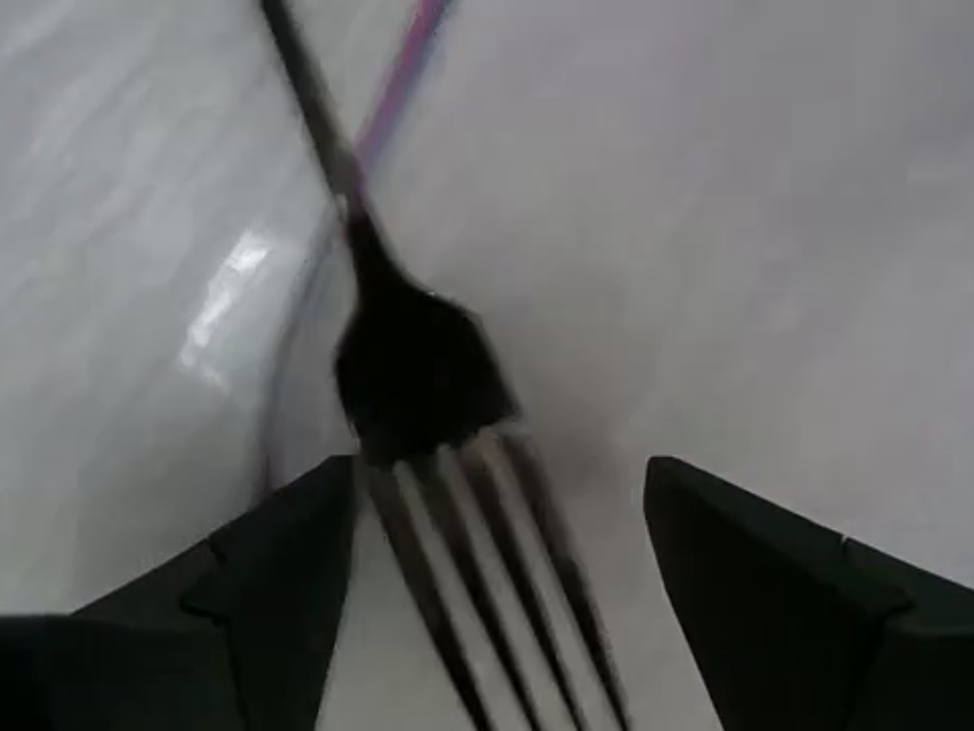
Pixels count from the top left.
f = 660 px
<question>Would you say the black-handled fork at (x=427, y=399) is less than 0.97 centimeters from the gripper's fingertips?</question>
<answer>No</answer>
